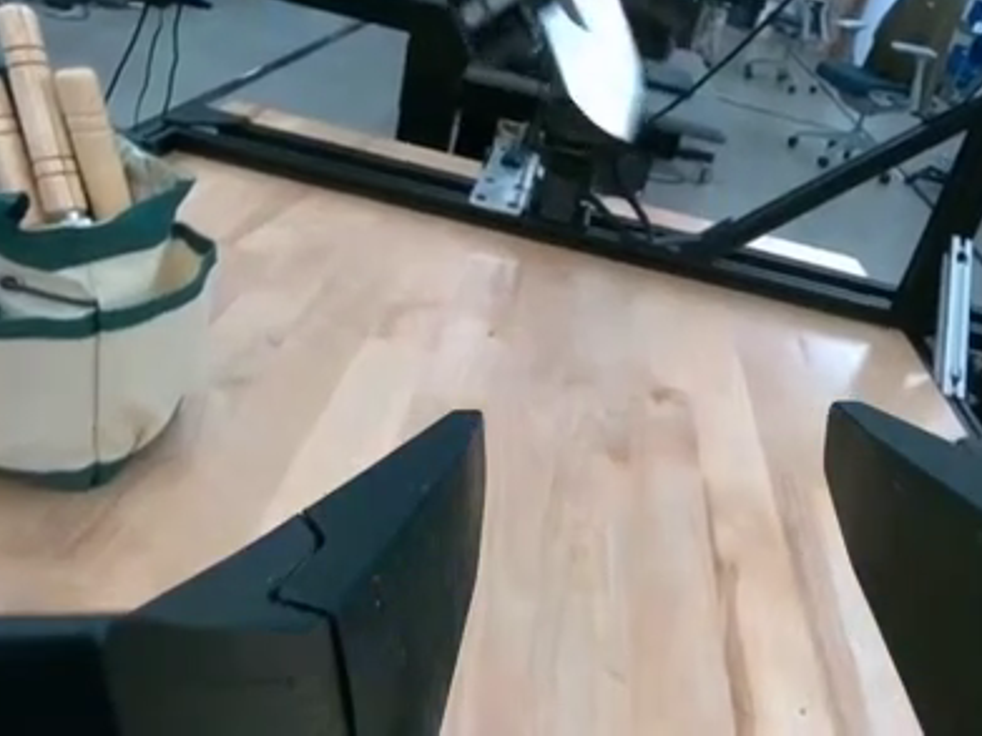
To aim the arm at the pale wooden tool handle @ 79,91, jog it 0.226 meters to the left and 0.018 meters up.
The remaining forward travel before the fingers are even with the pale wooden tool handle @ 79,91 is 0.261 meters.
